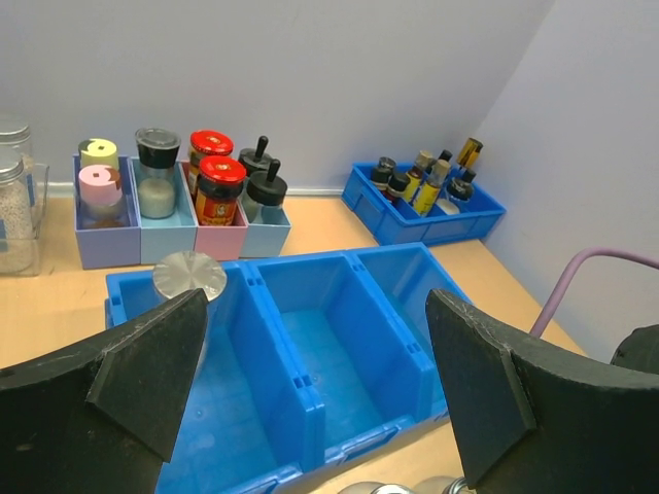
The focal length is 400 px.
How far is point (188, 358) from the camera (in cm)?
13.1
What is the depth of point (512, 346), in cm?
8.9
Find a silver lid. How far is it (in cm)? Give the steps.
Location: (186, 270)
Endpoints: (152, 274), (225, 277)
Span in the image = √((225 − 152)² + (277 − 274)²) = 73 px
Real span ≈ 6.6 cm
Distance = focal length × real span ÷ span in the image = 400 × 6.6 ÷ 73 = 36.2 cm
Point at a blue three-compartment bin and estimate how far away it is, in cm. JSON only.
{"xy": [319, 369], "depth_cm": 53.7}
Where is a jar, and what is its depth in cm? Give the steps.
Location: (222, 175)
Endpoints: (215, 224), (224, 157)
Span in the image = √((224 − 215)² + (224 − 157)²) = 68 px
Real span ≈ 9.8 cm
Distance = focal length × real span ÷ span in the image = 400 × 9.8 ÷ 68 = 57.6 cm
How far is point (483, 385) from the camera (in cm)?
9.9
